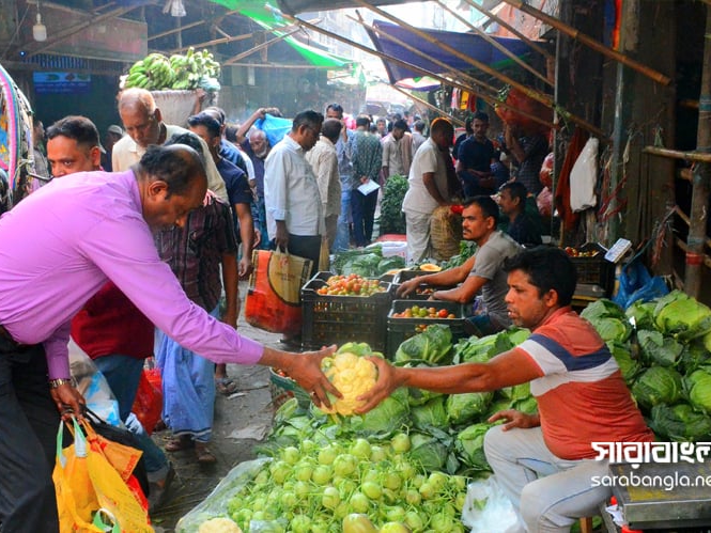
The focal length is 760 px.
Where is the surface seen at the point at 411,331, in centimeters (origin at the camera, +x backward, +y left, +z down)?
(-498, -36, 43)

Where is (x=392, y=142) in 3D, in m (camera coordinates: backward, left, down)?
(-14.09, -0.69, -2.29)

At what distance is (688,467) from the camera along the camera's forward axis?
2683 millimetres

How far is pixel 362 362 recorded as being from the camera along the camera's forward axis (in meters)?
3.20

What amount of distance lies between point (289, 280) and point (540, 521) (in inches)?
153

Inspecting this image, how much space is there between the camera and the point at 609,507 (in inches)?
107

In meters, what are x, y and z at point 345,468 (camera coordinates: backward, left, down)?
(-3.16, 0.04, 0.84)

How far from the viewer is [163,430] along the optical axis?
17.2 feet

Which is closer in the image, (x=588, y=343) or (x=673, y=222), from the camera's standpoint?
(x=588, y=343)

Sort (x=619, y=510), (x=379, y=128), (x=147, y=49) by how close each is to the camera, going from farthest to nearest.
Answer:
(x=379, y=128)
(x=147, y=49)
(x=619, y=510)

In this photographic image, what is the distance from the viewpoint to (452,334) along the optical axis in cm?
494

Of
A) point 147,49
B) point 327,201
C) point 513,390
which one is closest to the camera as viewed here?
point 513,390

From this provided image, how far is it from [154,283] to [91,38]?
10.2 meters

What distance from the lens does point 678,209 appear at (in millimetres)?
5507

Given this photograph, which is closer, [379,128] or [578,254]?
[578,254]

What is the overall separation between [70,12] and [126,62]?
96.6 inches

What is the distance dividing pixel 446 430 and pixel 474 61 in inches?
126

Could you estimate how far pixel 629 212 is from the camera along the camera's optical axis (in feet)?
18.9

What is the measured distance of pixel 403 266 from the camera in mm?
8406

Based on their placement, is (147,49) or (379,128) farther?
(379,128)

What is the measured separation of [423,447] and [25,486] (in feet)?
5.56

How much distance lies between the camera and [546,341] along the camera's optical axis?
113 inches

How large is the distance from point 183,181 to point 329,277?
3.72m
